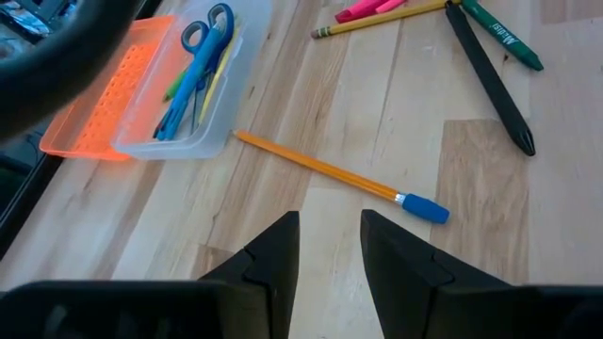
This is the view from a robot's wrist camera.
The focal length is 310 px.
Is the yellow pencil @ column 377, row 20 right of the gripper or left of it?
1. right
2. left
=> 1.
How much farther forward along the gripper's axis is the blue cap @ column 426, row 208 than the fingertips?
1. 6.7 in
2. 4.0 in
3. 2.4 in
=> 3.
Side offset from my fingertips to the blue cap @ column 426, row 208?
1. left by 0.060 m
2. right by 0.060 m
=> 2.
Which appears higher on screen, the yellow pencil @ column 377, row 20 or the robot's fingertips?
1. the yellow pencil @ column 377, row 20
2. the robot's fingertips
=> 1.
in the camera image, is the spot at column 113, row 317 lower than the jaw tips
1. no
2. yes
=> 2.
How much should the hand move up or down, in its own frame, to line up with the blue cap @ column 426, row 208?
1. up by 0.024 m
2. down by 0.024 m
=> 2.
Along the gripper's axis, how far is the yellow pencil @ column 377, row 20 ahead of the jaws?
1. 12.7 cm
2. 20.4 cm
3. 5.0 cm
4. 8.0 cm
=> 2.
